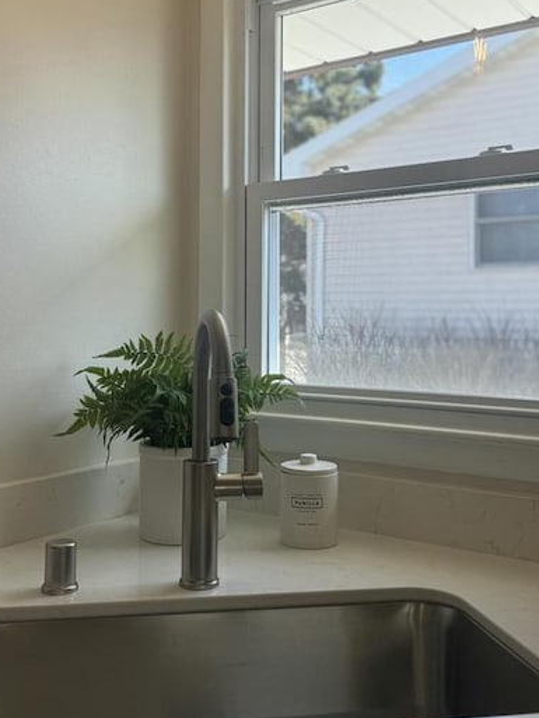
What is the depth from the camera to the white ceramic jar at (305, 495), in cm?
156.2
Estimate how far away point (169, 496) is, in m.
1.58
